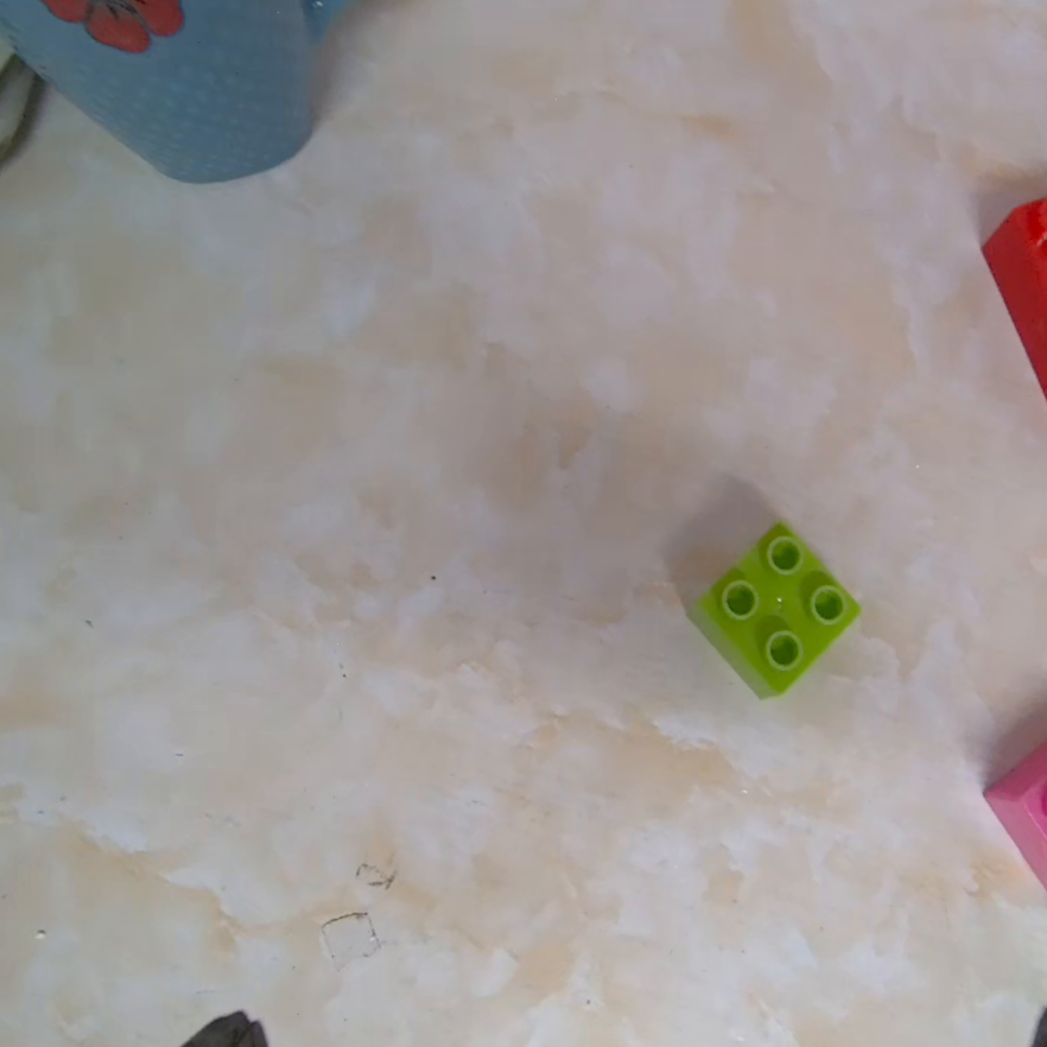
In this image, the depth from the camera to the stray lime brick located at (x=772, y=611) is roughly 8 inches.
